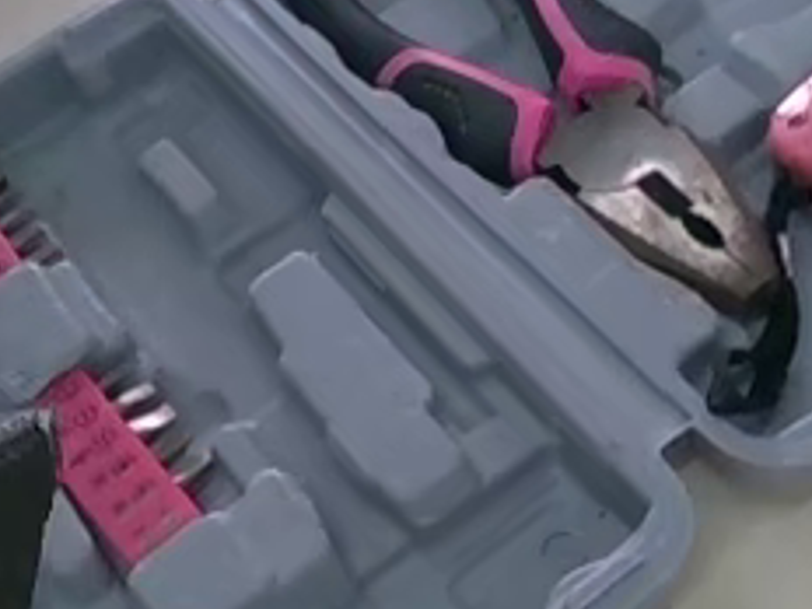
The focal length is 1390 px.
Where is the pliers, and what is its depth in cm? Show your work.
Position in the image: (600, 138)
Edge pixels: (475, 169), (622, 19)
Apparent size = √((622 - 475)² + (169 - 19)²) = 210 px
Actual size ≈ 4.6 cm
Distance from the camera = focal length × actual size / apparent size = 1390 × 4.6 / 210 = 30.4 cm
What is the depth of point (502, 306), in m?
0.261
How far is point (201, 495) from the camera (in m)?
0.261
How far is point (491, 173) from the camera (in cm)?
28.9
